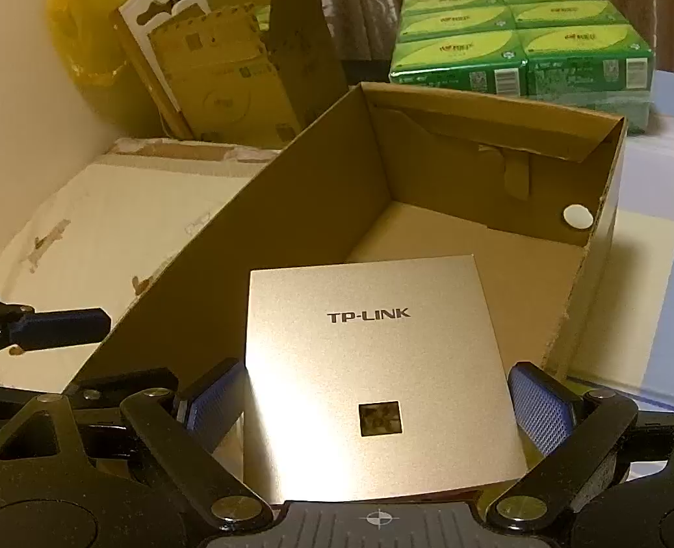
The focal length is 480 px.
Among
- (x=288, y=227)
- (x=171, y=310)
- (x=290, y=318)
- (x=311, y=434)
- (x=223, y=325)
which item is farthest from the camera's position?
(x=288, y=227)

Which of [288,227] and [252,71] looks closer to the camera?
[288,227]

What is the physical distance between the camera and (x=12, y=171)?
125.2 cm

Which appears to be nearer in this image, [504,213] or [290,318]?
[290,318]

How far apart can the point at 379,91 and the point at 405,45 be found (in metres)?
0.149

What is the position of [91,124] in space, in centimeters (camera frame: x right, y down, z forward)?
(-82.9, -48.5, 143.0)

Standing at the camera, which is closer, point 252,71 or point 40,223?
point 252,71

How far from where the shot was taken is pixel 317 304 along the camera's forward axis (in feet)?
0.508

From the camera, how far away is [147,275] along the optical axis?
0.971 meters

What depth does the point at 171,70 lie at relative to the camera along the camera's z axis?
118.2 centimetres

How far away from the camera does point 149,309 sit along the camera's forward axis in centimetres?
27.7

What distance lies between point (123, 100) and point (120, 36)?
0.991 ft

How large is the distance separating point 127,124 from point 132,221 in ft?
1.842

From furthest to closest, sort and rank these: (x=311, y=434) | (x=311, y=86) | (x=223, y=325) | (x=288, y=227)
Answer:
(x=311, y=86)
(x=288, y=227)
(x=223, y=325)
(x=311, y=434)

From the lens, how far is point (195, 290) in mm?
302

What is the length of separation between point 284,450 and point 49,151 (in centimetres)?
157.8

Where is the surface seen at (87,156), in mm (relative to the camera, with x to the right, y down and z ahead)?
(-848, -381, 1457)

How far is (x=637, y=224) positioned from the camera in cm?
35.6

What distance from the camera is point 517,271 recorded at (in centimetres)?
36.5

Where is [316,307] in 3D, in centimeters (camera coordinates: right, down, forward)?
(-0.6, 1.0, 15.4)

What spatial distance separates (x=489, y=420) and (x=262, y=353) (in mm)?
69

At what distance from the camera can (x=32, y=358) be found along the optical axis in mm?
888

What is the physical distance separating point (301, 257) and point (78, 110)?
1391mm
